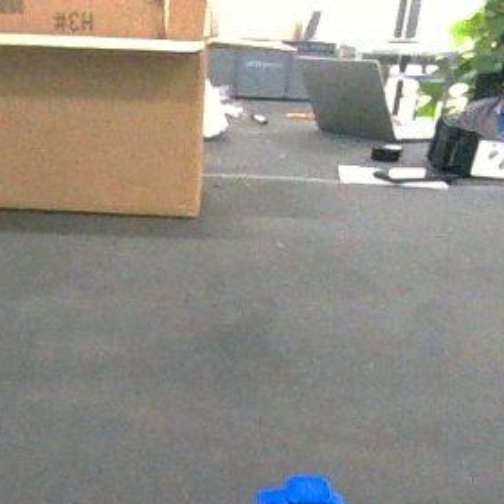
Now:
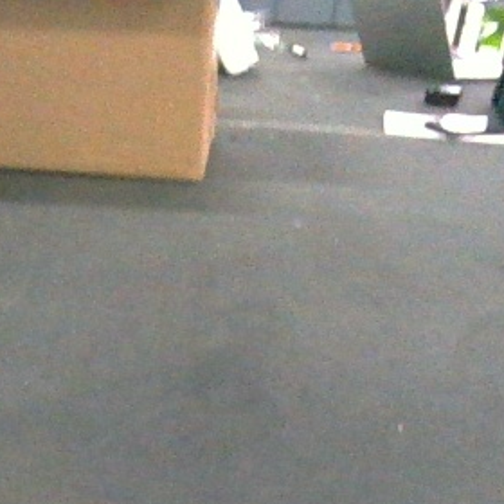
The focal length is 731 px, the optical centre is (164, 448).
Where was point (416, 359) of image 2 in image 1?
[379, 328]
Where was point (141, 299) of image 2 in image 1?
[167, 295]
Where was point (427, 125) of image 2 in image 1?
[375, 174]
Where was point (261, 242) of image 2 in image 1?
[252, 257]
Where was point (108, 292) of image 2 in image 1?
[141, 291]
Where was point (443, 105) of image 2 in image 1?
[387, 160]
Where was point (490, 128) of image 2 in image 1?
[427, 176]
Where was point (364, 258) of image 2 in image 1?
[333, 267]
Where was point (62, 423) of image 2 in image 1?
[129, 368]
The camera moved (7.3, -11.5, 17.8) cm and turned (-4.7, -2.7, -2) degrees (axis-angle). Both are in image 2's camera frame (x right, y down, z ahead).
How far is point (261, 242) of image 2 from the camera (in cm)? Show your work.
In image 1: (252, 257)
Lens distortion: small
Without the rotation = (252, 257) rotated by (4.7, 2.7, 2) degrees = (298, 194)
Parallax in y = 194 − 242 = -48 px
Pixels from centre = 194 − 448 = -254 px
Depth = (focal length × move down − pixels from centre × move ahead) ÷ parallax = (731 × (-11.5) − (-254) × 17.8) ÷ (-48) = (-8406.5 − (-4521.2)) ÷ (-48) = -3885.3 ÷ (-48) = 80.9 cm
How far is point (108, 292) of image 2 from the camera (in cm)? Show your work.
In image 1: (141, 291)
Lens distortion: small
Without the rotation = (141, 291) rotated by (4.7, 2.7, 2) degrees = (182, 227)
Parallax in x = 182 − 108 = 74 px
Pixels from centre = 182 − 164 = 18 px
Depth = (focal length × move right − pixels from centre × move ahead) ÷ parallax = (731 × 7.3 − 18 × 17.8) ÷ 74 = (5336.3 − 320.4) ÷ 74 = 5015.9 ÷ 74 = 67.8 cm
